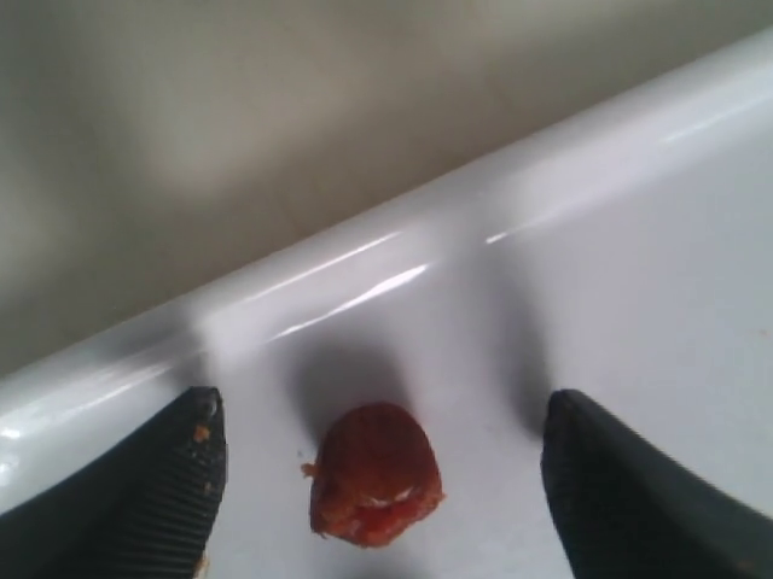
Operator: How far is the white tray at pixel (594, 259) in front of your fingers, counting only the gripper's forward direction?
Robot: Estimated 18 mm.
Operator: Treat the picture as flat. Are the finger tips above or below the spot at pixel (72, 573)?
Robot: In the picture, the finger tips are above the spot at pixel (72, 573).
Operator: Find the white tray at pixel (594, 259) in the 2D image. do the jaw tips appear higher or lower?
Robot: In the 2D image, the jaw tips appear lower than the white tray at pixel (594, 259).
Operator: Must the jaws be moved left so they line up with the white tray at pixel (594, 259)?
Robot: No.
